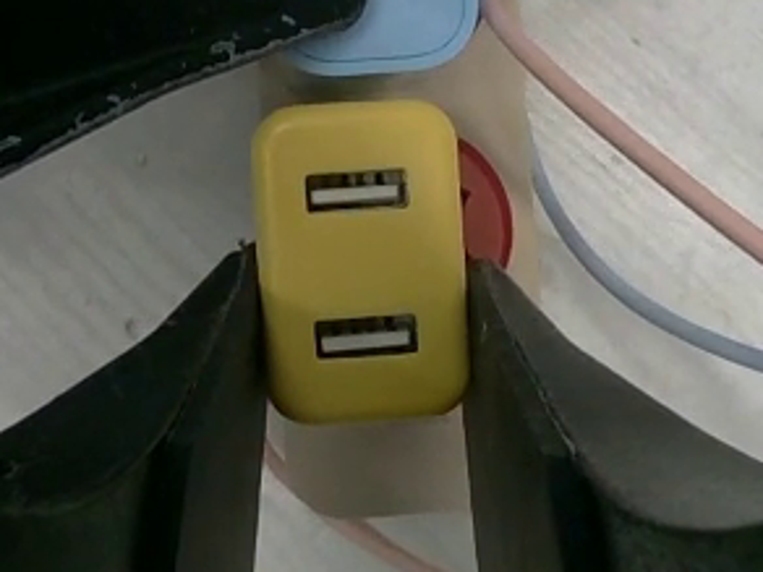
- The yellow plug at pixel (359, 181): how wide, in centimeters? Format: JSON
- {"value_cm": 2.5}
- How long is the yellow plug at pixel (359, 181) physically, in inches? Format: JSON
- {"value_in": 1.5}
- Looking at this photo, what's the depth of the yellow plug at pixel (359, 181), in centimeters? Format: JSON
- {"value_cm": 12.5}
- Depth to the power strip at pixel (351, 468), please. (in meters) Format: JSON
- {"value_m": 0.166}
